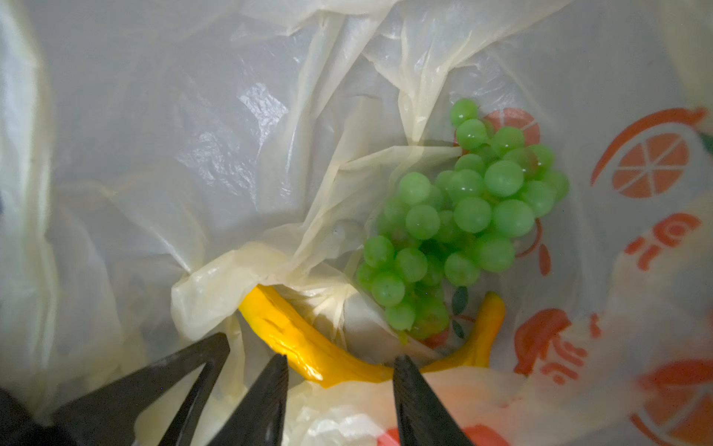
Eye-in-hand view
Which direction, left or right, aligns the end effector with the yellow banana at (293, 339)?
Left
